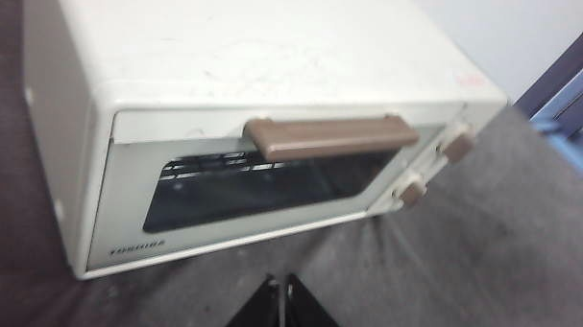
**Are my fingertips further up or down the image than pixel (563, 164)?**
Down

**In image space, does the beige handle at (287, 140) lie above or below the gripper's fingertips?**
Above

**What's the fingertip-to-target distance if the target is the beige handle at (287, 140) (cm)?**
About 13 cm

